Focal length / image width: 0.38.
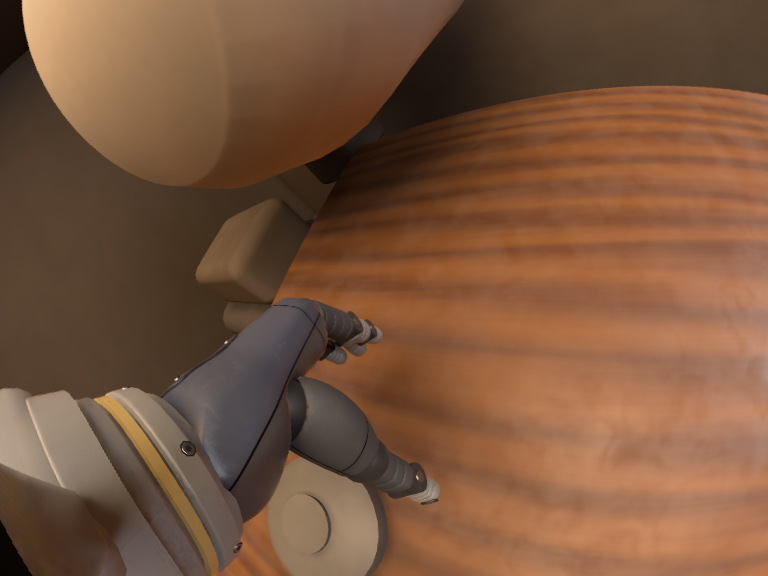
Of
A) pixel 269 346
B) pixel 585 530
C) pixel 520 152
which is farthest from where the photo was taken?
pixel 520 152

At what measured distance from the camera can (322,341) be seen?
0.408 feet

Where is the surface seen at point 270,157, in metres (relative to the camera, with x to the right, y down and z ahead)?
(-0.109, -0.125, 0.249)

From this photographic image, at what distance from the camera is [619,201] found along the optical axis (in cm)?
22.6

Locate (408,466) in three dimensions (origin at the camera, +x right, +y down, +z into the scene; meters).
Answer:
(0.012, 0.086, 0.123)

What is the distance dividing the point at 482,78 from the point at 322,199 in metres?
1.59

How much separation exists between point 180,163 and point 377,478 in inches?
12.54

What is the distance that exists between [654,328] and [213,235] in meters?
2.04

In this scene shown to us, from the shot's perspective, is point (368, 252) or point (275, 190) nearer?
point (368, 252)

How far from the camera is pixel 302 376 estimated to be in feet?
0.33

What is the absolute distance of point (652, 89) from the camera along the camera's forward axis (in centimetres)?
25.3

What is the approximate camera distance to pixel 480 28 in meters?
0.65

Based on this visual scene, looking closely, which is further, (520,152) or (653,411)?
(520,152)

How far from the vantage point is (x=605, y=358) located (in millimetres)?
175

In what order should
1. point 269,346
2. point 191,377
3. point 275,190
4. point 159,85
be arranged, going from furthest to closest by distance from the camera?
point 275,190, point 159,85, point 269,346, point 191,377

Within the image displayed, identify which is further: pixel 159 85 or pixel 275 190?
pixel 275 190

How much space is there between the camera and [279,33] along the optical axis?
0.13m

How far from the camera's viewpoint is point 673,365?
0.14 meters

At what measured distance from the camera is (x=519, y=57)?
0.69 m

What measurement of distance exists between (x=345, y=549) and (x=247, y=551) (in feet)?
0.59

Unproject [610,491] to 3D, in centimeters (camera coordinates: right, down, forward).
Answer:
(15.4, 13.8, 12.3)

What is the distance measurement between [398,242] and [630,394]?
0.30 metres

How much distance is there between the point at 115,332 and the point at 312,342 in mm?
1803
